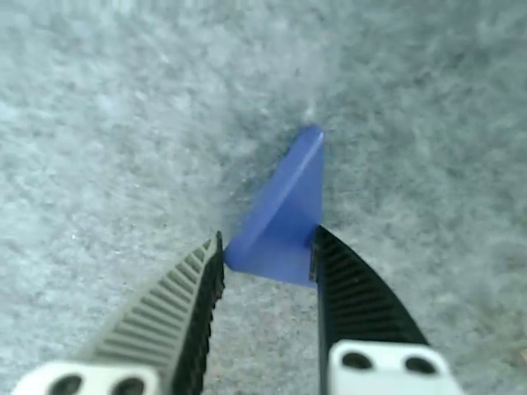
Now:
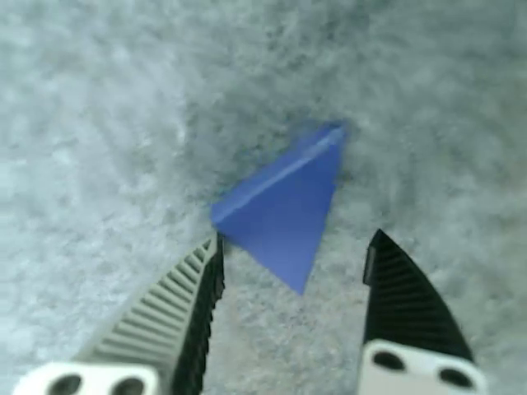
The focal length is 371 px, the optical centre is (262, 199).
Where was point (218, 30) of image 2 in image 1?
[368, 32]
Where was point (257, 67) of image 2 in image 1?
[385, 74]
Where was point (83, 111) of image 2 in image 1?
[216, 68]
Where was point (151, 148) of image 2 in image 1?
[260, 121]
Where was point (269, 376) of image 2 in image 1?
[258, 371]
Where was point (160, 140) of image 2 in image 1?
[271, 116]
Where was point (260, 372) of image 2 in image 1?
[252, 365]
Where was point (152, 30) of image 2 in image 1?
[313, 14]
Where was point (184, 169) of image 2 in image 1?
[278, 149]
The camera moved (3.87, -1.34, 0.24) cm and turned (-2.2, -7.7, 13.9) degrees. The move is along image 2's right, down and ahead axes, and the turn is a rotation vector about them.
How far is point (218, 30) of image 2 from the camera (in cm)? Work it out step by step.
In image 1: (368, 32)
Lens distortion: small
Without the rotation = (368, 32) rotated by (2.2, 7.7, -13.9) degrees = (378, -21)
Shift in x = 378 - 218 = 160 px
Pixels from centre = 378 - 262 = 116 px
Depth = (focal length × move right - pixels from centre × move ahead) / shift = (371 × 3.87 - 116 × 0.24) / 160 = (1435.77 - 27.84) / 160 = 1407.93 / 160 = 8.8 cm
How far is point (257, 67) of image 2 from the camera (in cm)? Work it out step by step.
In image 1: (385, 74)
Lens distortion: small
Without the rotation = (385, 74) rotated by (2.2, 7.7, -13.9) degrees = (407, 17)
Shift in x = 407 - 257 = 150 px
Pixels from centre = 407 - 262 = 145 px
Depth = (focal length × move right - pixels from centre × move ahead) / shift = (371 × 3.87 - 145 × 0.24) / 150 = (1435.77 - 34.8) / 150 = 1400.97 / 150 = 9.3 cm
